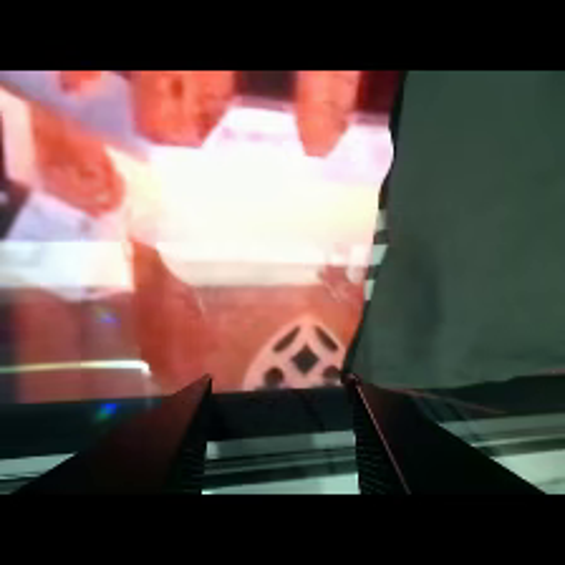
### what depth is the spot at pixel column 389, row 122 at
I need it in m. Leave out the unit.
0.28

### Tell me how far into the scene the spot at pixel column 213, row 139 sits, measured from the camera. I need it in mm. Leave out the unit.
266

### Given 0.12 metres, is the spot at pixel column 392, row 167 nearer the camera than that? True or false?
false

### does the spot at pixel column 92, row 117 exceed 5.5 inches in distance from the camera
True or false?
true

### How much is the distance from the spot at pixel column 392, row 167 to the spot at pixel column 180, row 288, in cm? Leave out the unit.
12

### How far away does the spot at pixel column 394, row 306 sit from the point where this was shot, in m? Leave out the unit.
0.33

